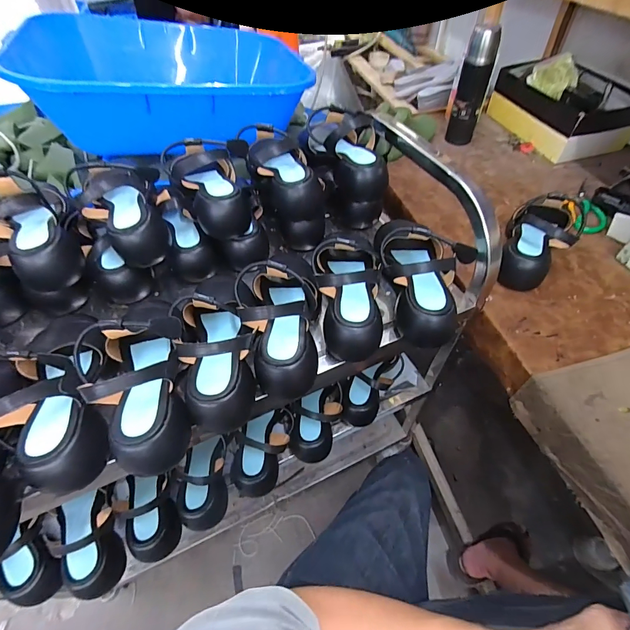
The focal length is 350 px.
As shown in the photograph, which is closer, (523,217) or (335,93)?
(523,217)

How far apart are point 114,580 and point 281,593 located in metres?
0.389

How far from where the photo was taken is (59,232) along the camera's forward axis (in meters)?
0.479

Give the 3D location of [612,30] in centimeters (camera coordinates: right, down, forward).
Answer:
(73.4, -70.4, 87.7)

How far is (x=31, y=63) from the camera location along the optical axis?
2.418 feet

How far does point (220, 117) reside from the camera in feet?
2.401

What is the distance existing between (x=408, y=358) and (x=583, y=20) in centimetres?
100.4

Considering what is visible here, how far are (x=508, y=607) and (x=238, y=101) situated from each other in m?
0.993

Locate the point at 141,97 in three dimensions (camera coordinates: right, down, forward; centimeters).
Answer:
(-32.3, -40.5, 66.2)

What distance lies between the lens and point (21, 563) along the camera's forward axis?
1.736 ft

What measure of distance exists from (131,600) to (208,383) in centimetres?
87.4

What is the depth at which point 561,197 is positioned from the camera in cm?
58.7

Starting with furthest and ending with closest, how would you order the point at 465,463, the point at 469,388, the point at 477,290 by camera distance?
the point at 469,388, the point at 465,463, the point at 477,290

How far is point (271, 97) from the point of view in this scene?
711mm

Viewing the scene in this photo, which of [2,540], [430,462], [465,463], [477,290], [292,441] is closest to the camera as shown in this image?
[2,540]

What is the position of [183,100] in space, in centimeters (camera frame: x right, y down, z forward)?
(-25.5, -41.5, 68.5)

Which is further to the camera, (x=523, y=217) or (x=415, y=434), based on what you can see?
(x=415, y=434)

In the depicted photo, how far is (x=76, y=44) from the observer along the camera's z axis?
0.882 meters

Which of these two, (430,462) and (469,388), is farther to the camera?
(469,388)

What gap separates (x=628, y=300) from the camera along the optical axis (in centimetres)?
58.2

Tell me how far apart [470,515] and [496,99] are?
1.167 meters

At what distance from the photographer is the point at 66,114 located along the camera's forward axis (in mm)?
668

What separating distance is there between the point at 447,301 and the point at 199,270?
38.4cm
